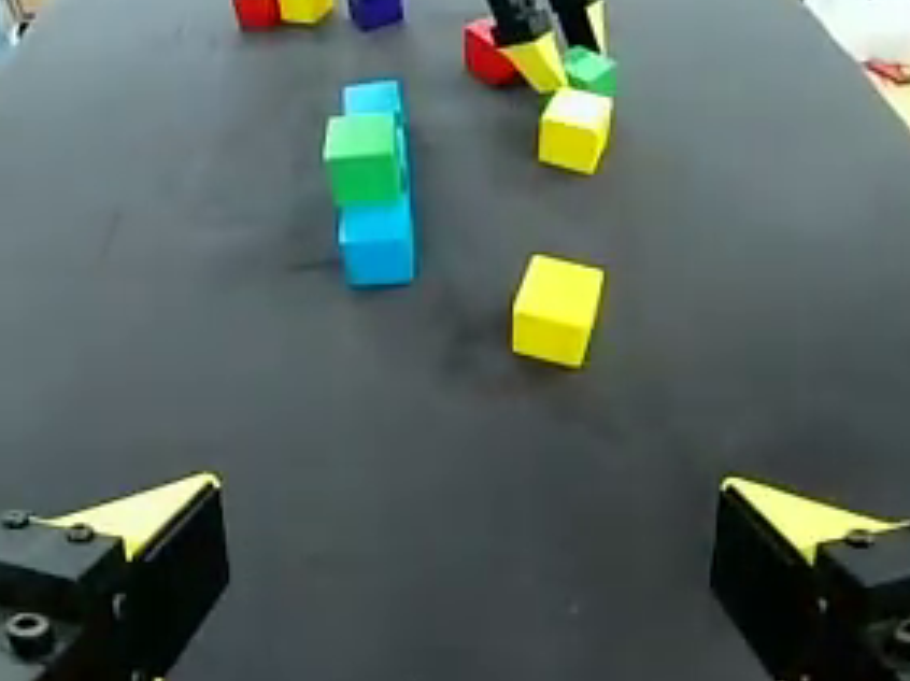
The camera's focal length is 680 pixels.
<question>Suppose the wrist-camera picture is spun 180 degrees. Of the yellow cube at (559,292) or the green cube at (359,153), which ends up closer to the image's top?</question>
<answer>the yellow cube</answer>
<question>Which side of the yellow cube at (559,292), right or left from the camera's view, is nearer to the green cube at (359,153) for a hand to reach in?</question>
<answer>left</answer>
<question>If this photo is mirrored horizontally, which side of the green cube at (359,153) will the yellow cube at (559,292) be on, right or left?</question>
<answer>left</answer>
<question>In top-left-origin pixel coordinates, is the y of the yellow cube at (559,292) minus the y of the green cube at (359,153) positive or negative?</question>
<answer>positive</answer>
